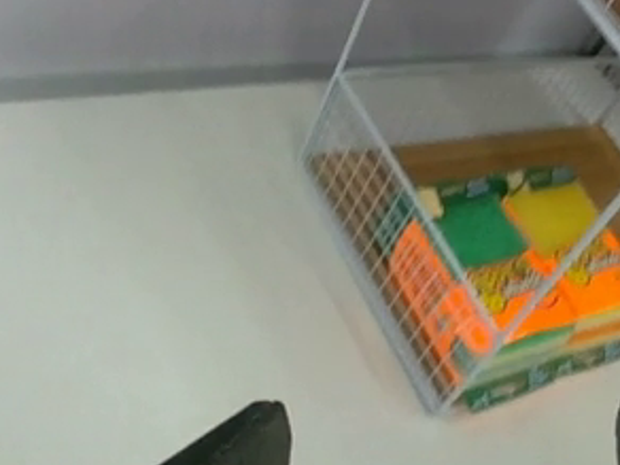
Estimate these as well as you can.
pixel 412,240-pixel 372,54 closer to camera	Pixel 412,240
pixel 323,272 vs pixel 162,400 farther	Pixel 323,272
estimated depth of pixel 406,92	65 cm
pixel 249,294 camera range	49 cm
